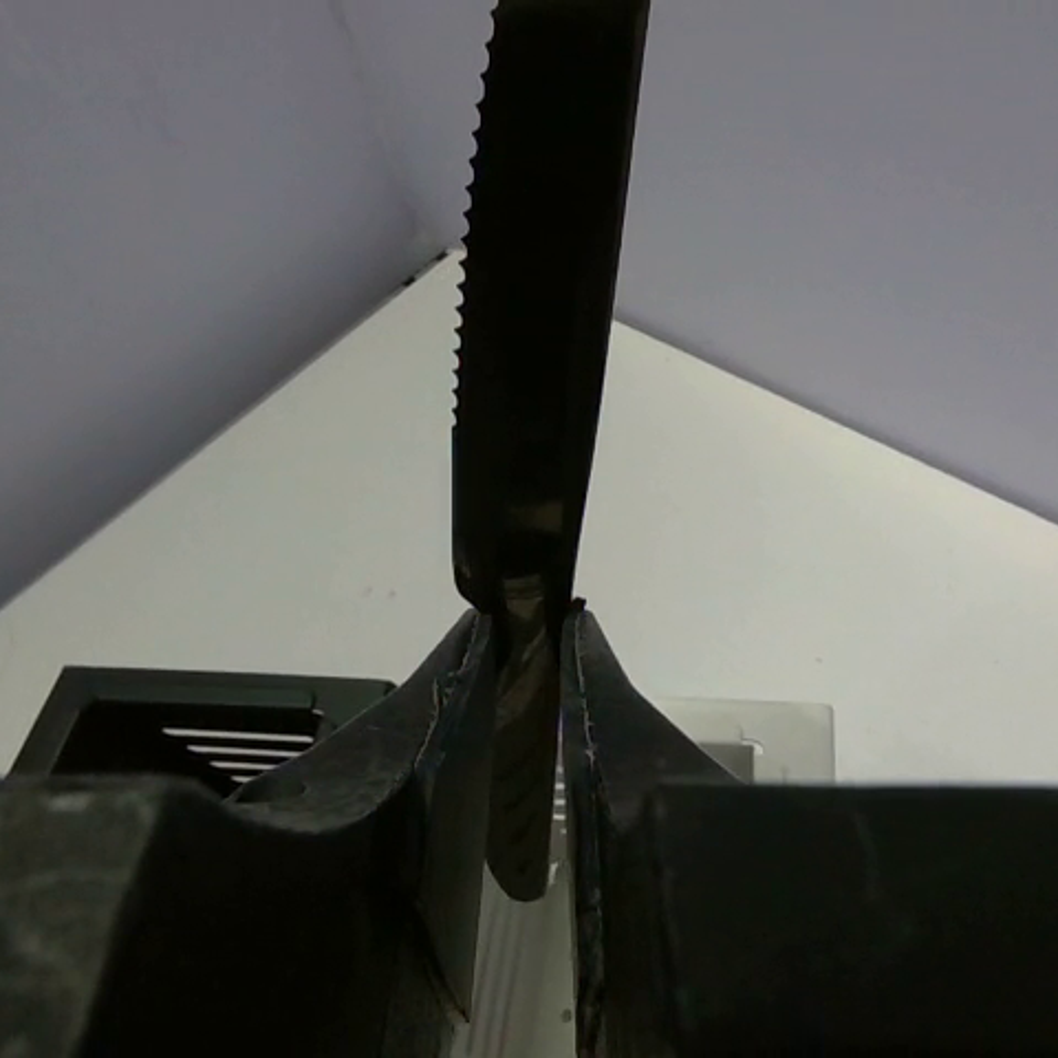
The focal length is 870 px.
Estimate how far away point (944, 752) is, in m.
0.297
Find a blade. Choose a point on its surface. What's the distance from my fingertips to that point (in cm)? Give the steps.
Where the fingertips would meet: pixel (529, 632), depth ≈ 14.9 cm
Blade: pixel (554, 133), depth ≈ 9.0 cm
Ahead = object depth − fingertip depth = 9.0 − 14.9 = -5.9 cm
Right of the fingertips ≈ 0.5 cm
Down from the fingertips ≈ -5.9 cm
Total distance = √(ahead² + right² + down²) = √((-5.9)² + 0.5² + (-5.9)²) = 8.4 cm
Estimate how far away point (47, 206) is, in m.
0.423
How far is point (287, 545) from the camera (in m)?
0.431
